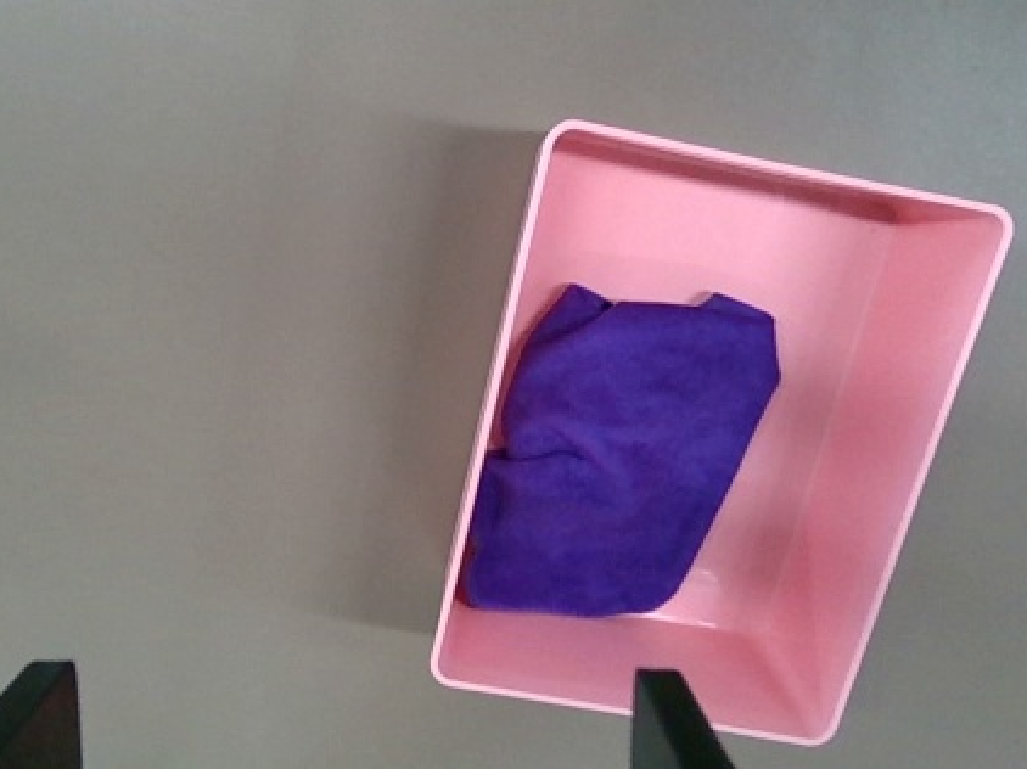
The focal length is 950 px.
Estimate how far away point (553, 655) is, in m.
0.588
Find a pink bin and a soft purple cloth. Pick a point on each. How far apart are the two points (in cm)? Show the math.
Pink bin: pixel (872, 273), depth ≈ 58.0 cm
Soft purple cloth: pixel (633, 407), depth ≈ 58.3 cm
Gap across the image ≈ 16.9 cm
Depth gap = 58.3 - 58.0 = 0.3 cm
Straight-line distance = √(gap across the image² + depth gap²) = √(16.9² + 0.3²) = 16.9 cm
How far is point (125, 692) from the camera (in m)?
0.662
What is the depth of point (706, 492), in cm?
61.3
